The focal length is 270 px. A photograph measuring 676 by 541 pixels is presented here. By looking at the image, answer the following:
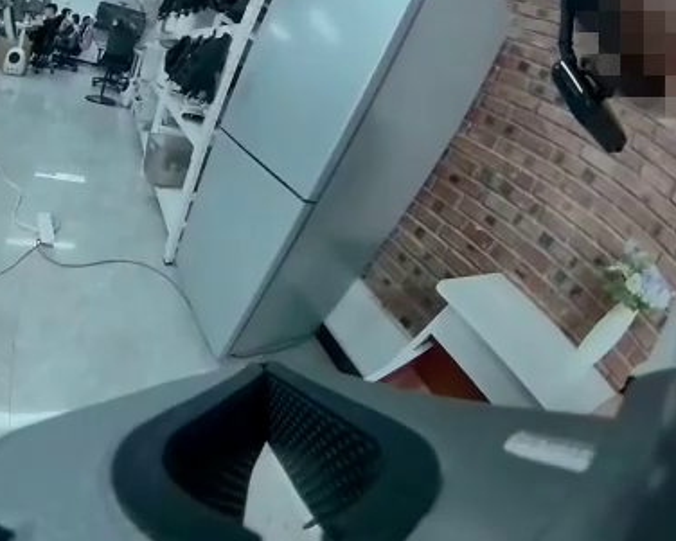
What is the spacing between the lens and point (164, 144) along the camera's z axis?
1.172m

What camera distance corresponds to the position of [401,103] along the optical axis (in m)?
0.593

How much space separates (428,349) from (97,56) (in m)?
6.538

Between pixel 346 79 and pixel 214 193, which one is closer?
pixel 346 79

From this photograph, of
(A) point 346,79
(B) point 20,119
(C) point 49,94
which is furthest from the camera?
(C) point 49,94

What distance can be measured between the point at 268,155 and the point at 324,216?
8.78 inches

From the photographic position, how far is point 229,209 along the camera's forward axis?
0.792 meters

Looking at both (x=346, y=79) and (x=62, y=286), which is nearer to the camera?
(x=346, y=79)

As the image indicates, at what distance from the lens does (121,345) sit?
2.337 feet

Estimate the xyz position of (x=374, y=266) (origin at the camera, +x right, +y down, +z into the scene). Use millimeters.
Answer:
(159, -15, 1209)

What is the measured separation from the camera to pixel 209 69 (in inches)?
26.86

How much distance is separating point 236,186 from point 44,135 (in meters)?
2.077

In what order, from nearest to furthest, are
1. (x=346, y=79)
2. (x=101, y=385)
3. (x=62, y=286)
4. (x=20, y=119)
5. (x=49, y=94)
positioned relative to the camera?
(x=346, y=79)
(x=101, y=385)
(x=62, y=286)
(x=20, y=119)
(x=49, y=94)

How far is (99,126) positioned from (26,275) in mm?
2120

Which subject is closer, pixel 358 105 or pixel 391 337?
pixel 358 105

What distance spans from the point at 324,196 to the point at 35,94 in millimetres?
3829

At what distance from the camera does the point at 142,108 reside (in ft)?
5.280

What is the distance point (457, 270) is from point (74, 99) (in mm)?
4143

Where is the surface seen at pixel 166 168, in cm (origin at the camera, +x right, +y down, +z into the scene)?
(-91.5, -55.4, 119.4)

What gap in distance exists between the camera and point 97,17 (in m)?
2.278

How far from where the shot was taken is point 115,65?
8.363 ft

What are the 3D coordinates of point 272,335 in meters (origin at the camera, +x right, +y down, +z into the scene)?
(-0.247, 0.259, 1.041)

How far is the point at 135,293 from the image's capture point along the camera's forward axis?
2.882 ft
